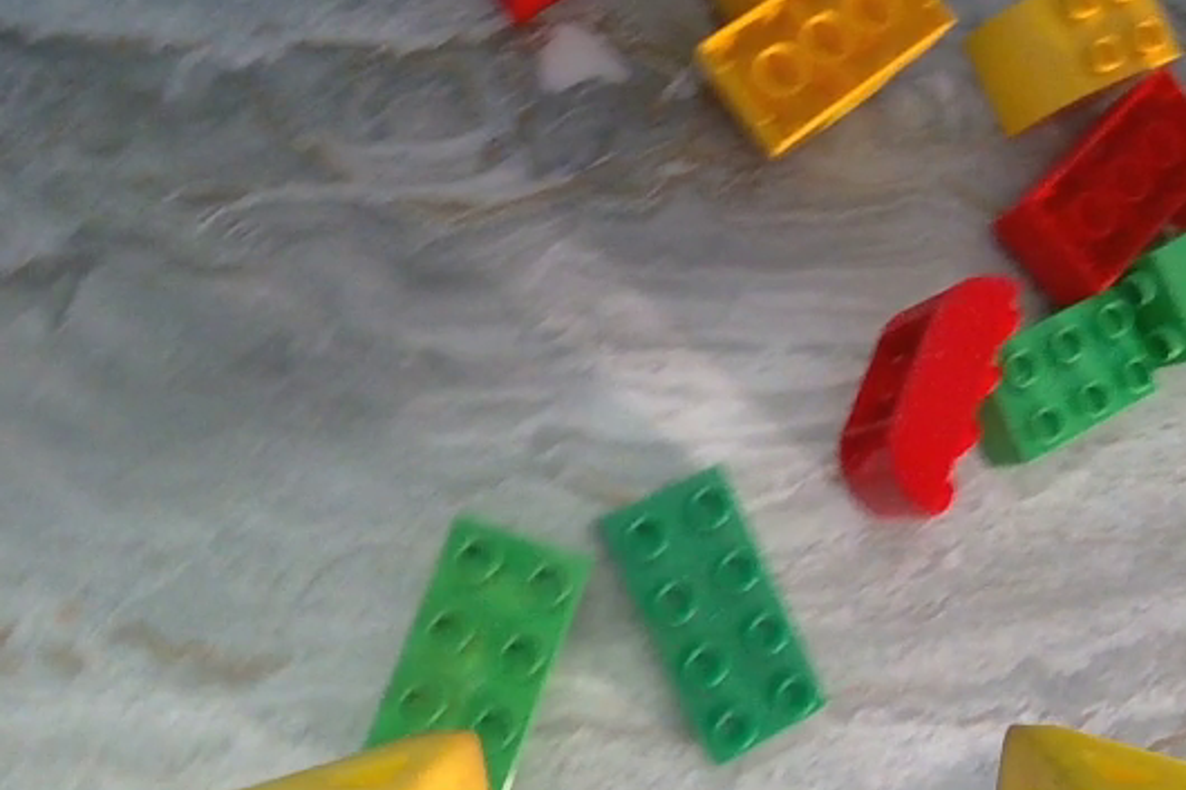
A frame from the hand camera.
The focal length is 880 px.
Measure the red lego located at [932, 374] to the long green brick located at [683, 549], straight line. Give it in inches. 2.8 inches
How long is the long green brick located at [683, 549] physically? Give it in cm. 6.2 centimeters
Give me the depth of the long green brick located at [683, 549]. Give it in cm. 20.2 centimeters
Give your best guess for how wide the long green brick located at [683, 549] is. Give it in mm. 30 millimeters
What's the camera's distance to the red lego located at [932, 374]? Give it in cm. 20.8 centimeters
